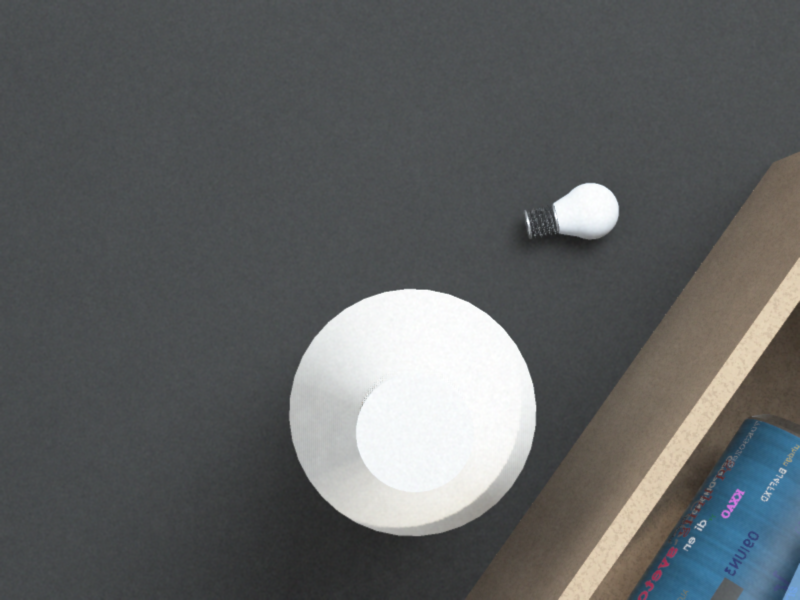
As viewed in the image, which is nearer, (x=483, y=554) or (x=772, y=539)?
(x=772, y=539)

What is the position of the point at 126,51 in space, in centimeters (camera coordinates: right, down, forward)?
(-10.8, -9.8, 84.2)

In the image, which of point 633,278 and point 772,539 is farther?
point 633,278

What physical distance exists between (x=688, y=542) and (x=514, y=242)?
0.15 meters

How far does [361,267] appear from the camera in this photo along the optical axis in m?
0.84

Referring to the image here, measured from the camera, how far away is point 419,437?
1.772ft

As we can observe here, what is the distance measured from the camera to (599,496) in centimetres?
68.1

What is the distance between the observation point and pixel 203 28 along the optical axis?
842 mm

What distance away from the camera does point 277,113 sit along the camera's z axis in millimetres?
842

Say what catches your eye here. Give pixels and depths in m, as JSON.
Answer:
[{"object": "bottle", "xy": [412, 412], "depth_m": 0.540}]

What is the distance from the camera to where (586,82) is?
2.763ft

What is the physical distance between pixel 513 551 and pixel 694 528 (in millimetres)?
75

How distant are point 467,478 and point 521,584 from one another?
10.5cm

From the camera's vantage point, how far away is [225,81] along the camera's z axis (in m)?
0.84

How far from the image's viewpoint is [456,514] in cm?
64.3

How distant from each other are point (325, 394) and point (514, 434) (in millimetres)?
59

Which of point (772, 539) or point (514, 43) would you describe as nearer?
point (772, 539)

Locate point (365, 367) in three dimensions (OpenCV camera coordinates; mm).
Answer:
(-10, 19, 614)
